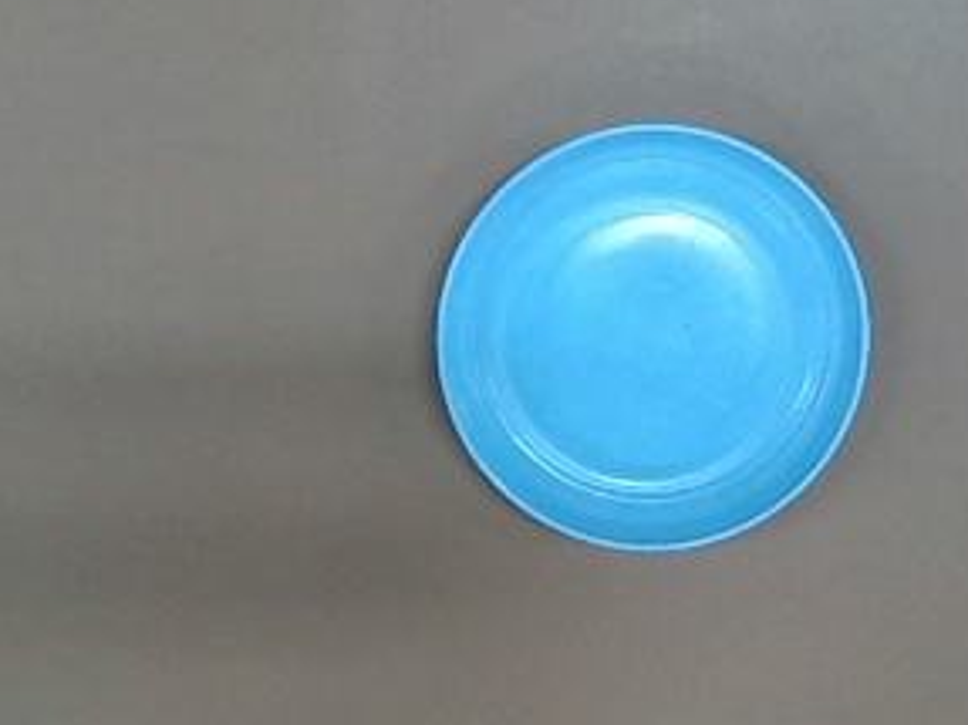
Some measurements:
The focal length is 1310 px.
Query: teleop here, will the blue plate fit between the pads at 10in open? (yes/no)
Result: Yes.
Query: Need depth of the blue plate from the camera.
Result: 24.3in.
